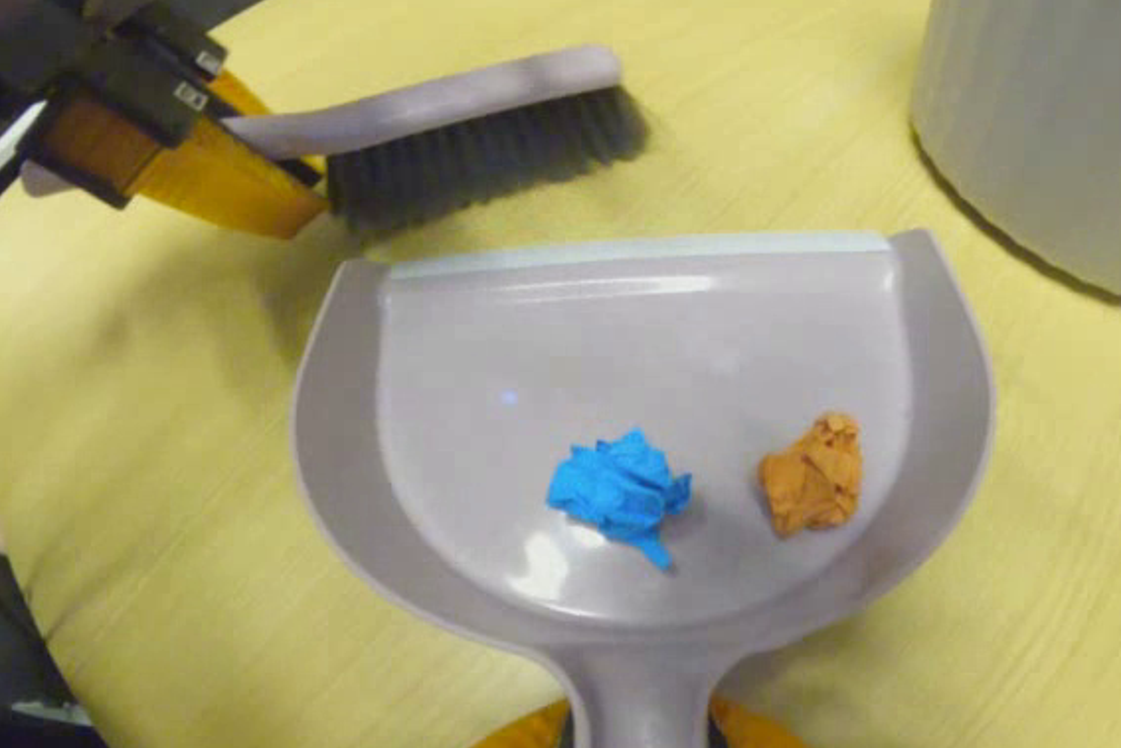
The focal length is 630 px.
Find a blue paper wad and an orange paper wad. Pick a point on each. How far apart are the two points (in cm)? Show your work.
Blue paper wad: pixel (621, 485), depth ~ 16.2 cm
Orange paper wad: pixel (813, 471), depth ~ 16.5 cm
Difference across the image ~ 5.1 cm
Depth difference = 16.5 - 16.2 = 0.3 cm
Distance = sqrt(difference across the image**2 + depth difference**2) = sqrt(5.1**2 + 0.3**2) = 5.1 cm
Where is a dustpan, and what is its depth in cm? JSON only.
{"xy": [645, 384], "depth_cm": 18.7}
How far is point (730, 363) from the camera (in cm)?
18.9
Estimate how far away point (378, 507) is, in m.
0.165
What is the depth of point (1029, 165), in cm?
18.6
